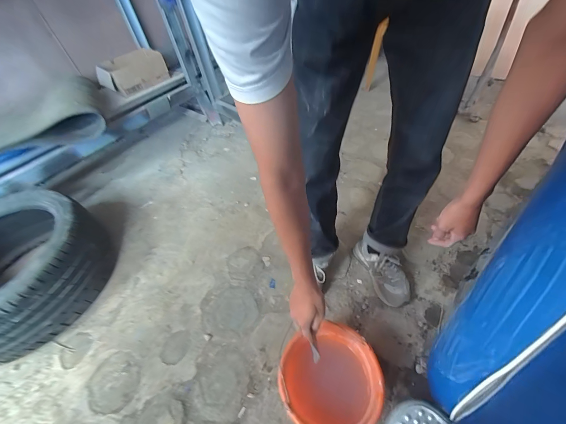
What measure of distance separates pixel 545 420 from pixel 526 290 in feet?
0.511

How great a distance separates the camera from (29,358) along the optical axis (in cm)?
86.6

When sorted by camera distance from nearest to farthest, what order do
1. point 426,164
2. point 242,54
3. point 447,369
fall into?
point 242,54 → point 447,369 → point 426,164

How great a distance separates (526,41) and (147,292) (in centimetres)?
121.6

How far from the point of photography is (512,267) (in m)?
0.372

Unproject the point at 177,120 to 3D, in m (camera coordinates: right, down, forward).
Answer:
(-0.714, -0.622, 1.728)

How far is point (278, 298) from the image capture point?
0.911 metres

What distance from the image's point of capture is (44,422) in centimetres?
74.6

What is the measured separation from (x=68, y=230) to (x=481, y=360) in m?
1.197

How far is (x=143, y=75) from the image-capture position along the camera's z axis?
1.352 m

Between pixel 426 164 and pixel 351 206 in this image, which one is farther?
pixel 351 206

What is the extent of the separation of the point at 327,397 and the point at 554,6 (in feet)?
2.578

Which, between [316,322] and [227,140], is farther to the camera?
[227,140]

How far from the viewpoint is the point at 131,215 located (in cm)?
125.4

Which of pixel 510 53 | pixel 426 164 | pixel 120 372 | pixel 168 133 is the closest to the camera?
pixel 426 164

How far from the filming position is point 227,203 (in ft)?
4.136

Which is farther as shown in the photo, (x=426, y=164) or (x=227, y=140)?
(x=227, y=140)

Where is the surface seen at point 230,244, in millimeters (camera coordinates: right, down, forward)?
(-225, 140, 1104)

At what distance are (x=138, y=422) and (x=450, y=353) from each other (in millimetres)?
830

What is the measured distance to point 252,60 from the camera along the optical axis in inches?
9.04

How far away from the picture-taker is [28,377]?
830 mm

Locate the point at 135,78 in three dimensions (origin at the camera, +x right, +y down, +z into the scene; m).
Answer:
(-0.767, -0.696, 1.327)

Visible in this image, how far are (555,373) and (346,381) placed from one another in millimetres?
445
